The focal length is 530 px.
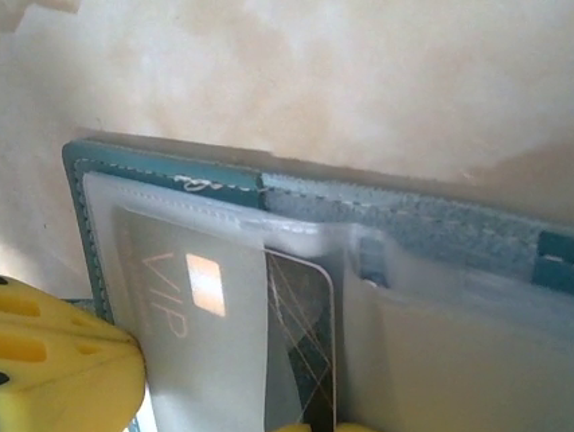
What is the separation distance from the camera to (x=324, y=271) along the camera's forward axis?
7.9 centimetres

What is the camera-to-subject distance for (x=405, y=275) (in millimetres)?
71

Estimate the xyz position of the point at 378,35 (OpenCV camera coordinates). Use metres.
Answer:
(0.011, -0.022, 0.066)

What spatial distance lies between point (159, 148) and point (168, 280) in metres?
0.026

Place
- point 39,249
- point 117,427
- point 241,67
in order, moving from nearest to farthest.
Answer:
point 241,67, point 117,427, point 39,249

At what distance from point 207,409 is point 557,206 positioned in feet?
0.274

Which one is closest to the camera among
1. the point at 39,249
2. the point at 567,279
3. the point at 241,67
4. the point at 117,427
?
the point at 567,279

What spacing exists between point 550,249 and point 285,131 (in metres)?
0.041

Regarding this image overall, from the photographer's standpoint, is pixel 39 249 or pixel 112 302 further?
pixel 39 249

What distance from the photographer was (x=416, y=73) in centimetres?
6.4

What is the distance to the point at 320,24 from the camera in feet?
0.232

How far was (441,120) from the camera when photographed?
0.064 meters

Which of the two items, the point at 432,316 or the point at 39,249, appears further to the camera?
the point at 39,249

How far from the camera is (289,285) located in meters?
0.084

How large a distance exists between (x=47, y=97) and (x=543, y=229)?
107 millimetres

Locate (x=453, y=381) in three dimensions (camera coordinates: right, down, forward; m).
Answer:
(0.023, 0.023, 0.071)

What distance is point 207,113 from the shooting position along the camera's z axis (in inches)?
3.54

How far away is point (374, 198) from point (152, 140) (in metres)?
0.049

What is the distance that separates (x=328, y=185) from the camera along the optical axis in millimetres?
76

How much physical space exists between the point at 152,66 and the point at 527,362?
0.250ft

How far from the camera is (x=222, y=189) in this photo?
0.088 m

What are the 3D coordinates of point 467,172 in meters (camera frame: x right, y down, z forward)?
(0.022, -0.005, 0.064)

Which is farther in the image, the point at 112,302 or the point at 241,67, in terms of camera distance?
the point at 112,302
